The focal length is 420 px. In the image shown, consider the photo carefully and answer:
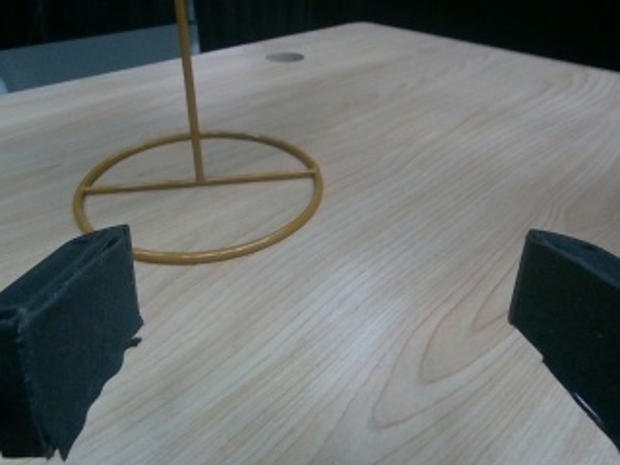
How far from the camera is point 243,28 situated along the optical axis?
2.36m

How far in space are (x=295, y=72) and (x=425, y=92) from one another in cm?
15.0

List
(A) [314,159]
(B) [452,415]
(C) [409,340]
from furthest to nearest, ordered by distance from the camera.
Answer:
(A) [314,159], (C) [409,340], (B) [452,415]

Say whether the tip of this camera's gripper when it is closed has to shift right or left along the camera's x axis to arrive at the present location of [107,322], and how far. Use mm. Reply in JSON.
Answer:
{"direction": "left", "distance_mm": 41}

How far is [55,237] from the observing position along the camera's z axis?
231mm

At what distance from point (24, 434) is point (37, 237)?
0.678 feet

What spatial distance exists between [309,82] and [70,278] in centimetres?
43.2

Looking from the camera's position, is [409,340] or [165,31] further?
[165,31]

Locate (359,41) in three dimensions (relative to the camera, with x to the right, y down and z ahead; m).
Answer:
(0.071, -0.278, 0.617)

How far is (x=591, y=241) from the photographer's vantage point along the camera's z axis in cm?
24.4

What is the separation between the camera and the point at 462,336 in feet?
0.61

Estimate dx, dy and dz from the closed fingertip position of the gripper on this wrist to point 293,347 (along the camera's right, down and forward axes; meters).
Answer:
(-0.010, 0.041, 0.063)

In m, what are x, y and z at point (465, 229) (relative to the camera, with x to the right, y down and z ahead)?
(0.090, -0.002, 0.250)

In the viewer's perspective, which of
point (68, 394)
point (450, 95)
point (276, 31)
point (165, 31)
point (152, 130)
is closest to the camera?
point (68, 394)

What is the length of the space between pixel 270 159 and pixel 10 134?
0.744ft

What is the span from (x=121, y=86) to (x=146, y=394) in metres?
0.39

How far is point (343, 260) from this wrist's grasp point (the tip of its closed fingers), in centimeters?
11.1

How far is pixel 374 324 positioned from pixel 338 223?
0.08 meters

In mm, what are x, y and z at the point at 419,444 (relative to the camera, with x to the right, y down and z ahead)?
(37, 73, 146)

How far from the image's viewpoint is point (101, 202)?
0.26 metres

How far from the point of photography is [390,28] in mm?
692

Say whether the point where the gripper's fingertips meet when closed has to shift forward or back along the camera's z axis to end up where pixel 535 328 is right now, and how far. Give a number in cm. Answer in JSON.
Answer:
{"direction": "back", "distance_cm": 2.5}

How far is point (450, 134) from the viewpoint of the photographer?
14.18 inches

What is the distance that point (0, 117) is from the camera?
0.37 metres

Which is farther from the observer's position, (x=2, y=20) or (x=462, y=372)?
(x=2, y=20)

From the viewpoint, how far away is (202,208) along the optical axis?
25.7 centimetres

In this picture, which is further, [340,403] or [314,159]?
[314,159]
